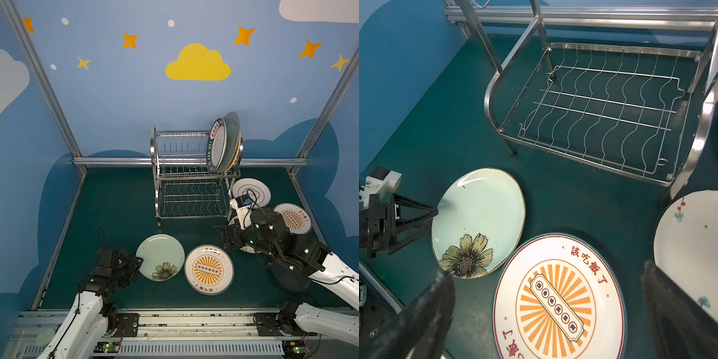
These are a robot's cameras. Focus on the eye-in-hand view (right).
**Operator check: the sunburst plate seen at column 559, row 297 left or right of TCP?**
The answer is right.

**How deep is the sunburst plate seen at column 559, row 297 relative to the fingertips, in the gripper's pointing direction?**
About 0.13 m.

